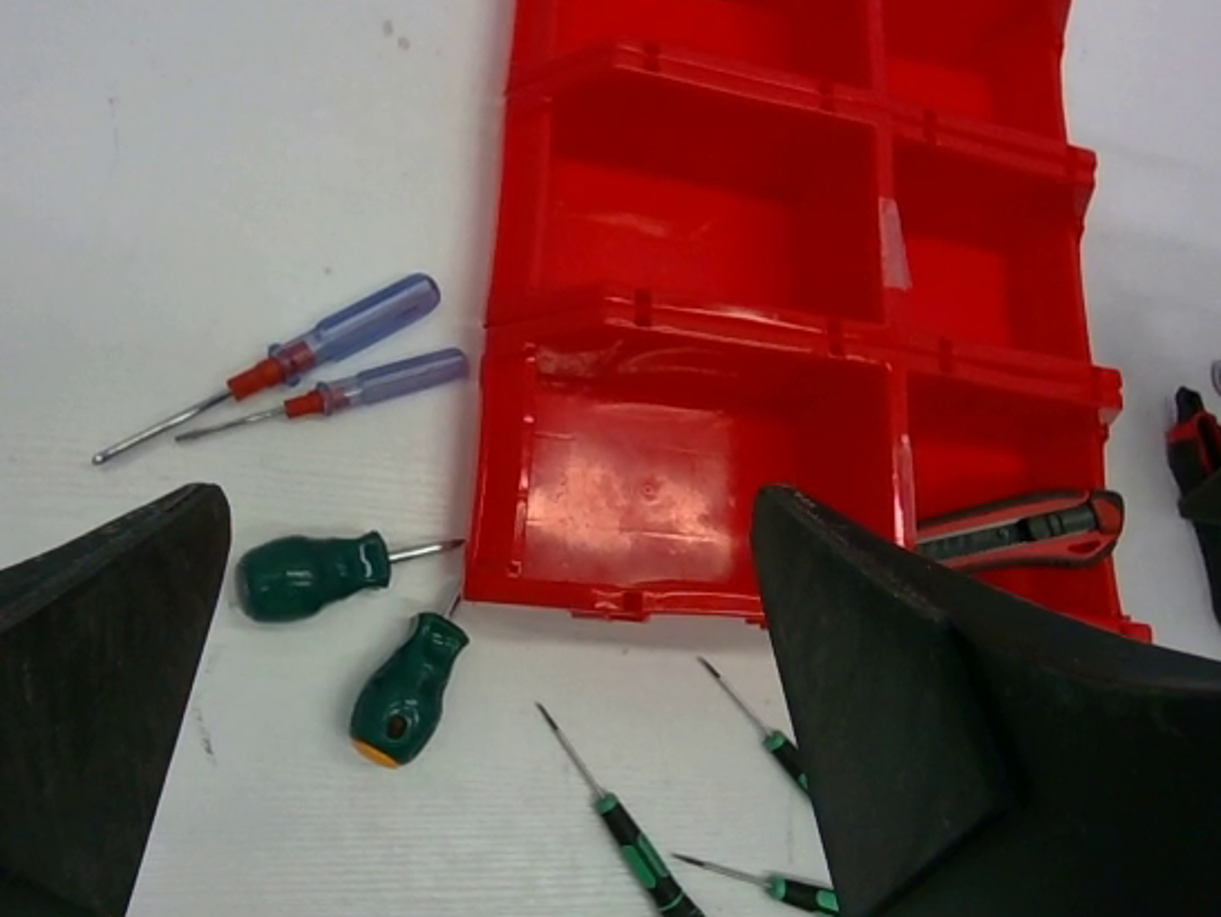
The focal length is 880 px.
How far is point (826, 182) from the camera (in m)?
0.432
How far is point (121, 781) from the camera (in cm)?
11.1
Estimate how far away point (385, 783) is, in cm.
35.4
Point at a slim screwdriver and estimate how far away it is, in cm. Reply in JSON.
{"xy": [774, 741], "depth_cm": 40.4}
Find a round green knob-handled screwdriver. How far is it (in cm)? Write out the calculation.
Location: (396, 710)
Endpoints: (369, 759), (451, 622)
Size in pixels = sqrt((451 - 369)^2 + (759 - 622)^2) = 160 px
True size ≈ 5.9 cm
Depth = focal length * true size / size in pixels = 880 * 5.9 / 160 = 32.5 cm
